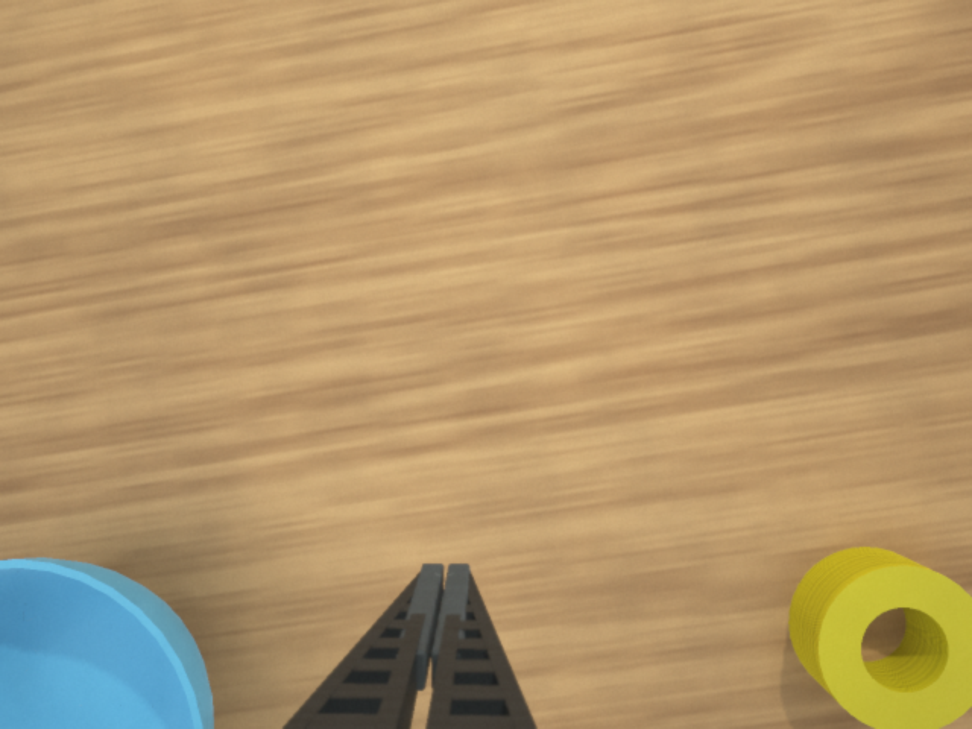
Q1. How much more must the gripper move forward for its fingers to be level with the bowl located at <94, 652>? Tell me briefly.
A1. Approx. 8.2 cm.

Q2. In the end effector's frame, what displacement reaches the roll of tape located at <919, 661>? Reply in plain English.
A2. 18.0 cm to the right, 6.3 cm down and 6.5 cm forward to reach the roll of tape located at <919, 661>.

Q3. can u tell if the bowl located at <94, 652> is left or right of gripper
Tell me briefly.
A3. left

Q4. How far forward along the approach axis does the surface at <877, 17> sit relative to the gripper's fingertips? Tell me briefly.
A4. That'd be 8.1 cm.

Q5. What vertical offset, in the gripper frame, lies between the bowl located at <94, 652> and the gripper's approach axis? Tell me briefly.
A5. Shift 7.1 cm down to line up.

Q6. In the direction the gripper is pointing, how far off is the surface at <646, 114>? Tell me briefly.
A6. 8.4 cm.

